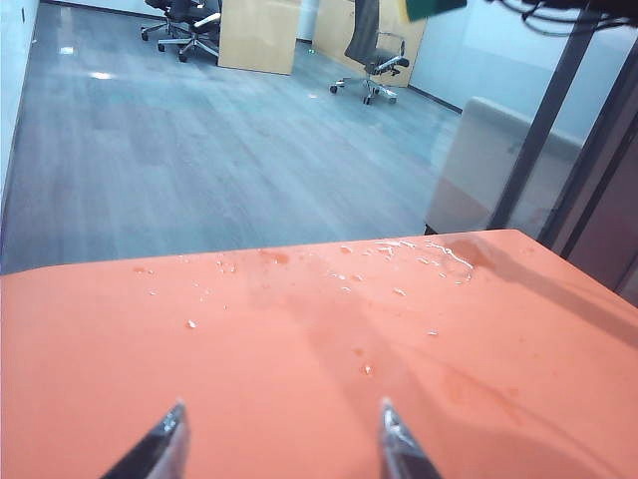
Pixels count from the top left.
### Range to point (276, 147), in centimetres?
296.8 centimetres

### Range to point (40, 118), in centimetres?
258.6 centimetres

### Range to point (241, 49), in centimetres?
439.1 centimetres

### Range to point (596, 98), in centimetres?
75.4 centimetres

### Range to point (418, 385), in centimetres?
39.7 centimetres

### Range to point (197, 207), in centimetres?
207.3 centimetres

